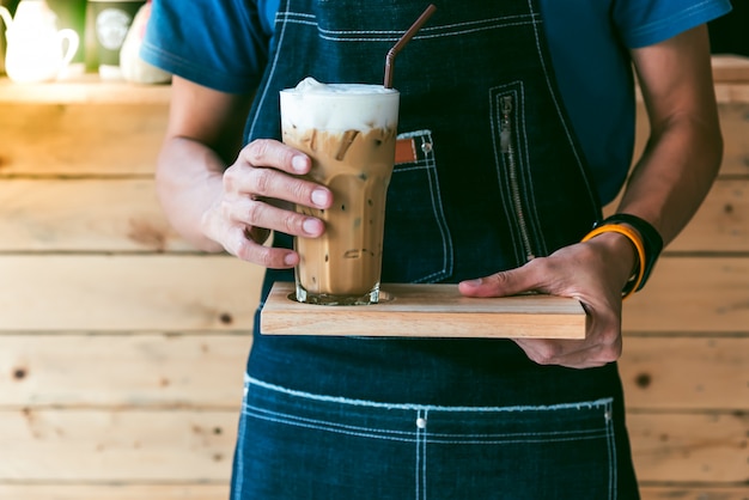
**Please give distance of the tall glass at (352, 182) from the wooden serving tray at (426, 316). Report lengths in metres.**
0.117 metres

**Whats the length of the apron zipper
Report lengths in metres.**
0.135 metres

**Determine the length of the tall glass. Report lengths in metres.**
0.160 metres

